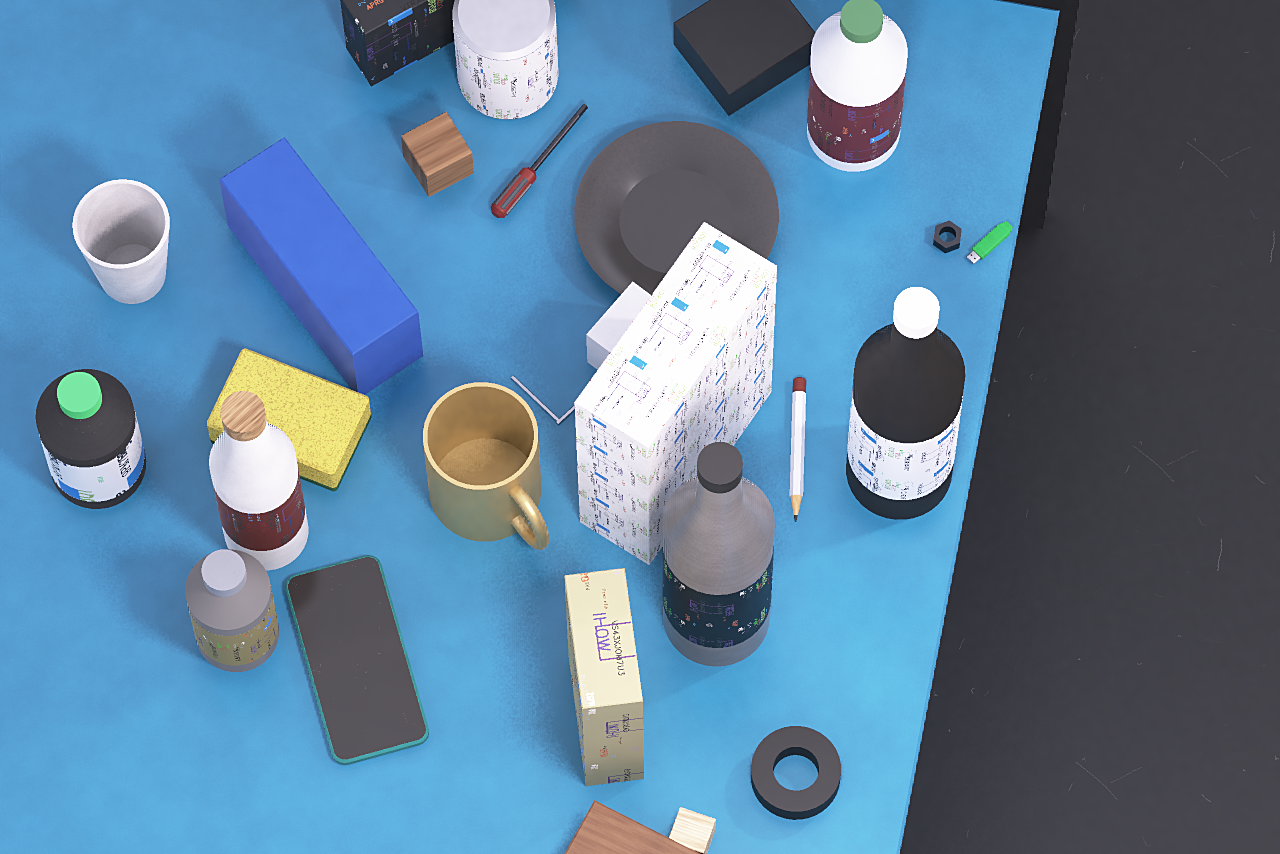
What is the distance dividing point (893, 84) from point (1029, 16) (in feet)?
0.668

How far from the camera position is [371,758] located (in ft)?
12.572

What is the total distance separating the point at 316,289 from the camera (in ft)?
12.701

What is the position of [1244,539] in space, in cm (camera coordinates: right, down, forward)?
(50.8, 9.4, 459.9)

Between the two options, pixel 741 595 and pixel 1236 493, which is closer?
pixel 741 595

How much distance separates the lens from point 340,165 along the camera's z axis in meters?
3.999

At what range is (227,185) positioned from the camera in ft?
12.799

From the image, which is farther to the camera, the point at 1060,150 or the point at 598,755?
the point at 1060,150

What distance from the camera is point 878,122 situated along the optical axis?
3923 millimetres

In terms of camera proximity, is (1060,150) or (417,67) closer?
(417,67)

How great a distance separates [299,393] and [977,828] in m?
0.879

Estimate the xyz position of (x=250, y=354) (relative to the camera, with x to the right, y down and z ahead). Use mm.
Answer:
(-278, -52, 3906)

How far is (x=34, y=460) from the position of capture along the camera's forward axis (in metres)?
3.917

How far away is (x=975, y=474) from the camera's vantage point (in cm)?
462.2

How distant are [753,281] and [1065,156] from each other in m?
1.066

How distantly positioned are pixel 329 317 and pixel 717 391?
0.294 m

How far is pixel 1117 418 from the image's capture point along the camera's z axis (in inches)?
182.66
